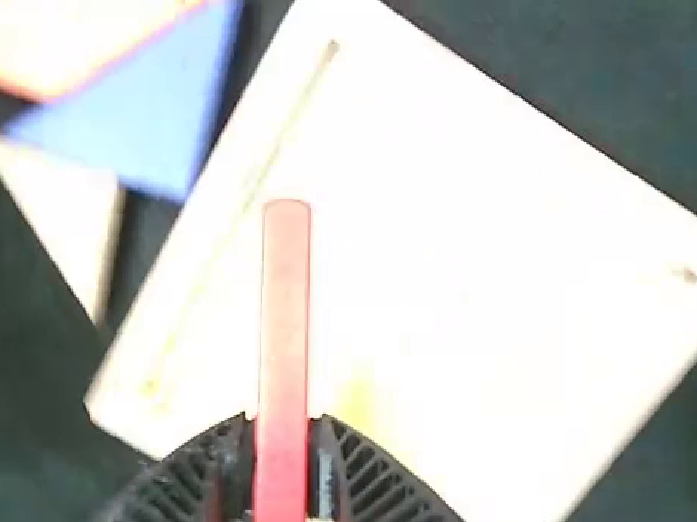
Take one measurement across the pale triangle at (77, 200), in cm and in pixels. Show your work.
Physical span ≈ 2.5 cm
Opposite edges: (33, 230), (114, 177)
Span in the image = √((114 - 33)² + (230 - 177)²) = 97 px
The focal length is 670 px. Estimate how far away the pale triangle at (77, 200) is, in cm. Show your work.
Depth = focal length · physical span / span in the image = 670 · 2.5 / 97 = 17.3 cm
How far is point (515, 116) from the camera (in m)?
0.15
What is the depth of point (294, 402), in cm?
12.0
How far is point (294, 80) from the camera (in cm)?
15.5
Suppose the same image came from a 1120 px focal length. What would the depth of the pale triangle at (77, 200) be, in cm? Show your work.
Depth = focal length · physical span / span in the image = 1120 · 2.5 / 97 = 28.9 cm
